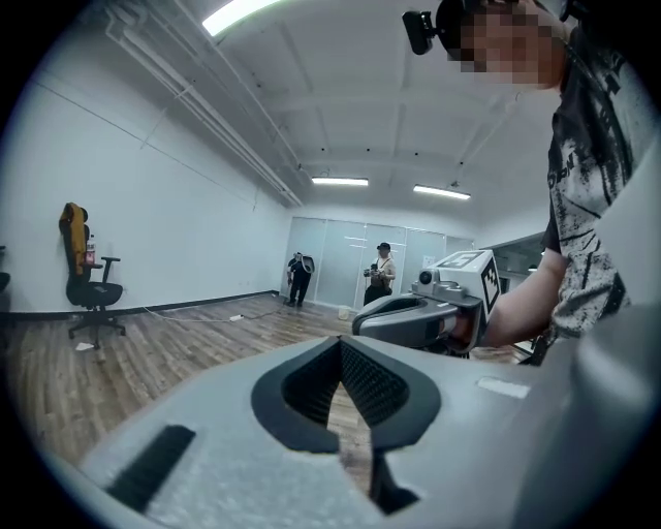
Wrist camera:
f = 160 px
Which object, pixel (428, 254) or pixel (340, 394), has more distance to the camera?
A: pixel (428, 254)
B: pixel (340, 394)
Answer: A
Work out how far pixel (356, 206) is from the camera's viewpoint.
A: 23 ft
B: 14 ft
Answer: B
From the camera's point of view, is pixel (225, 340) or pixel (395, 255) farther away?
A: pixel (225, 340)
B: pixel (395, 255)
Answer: B
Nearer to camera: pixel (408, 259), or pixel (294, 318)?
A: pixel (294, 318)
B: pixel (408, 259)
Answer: A
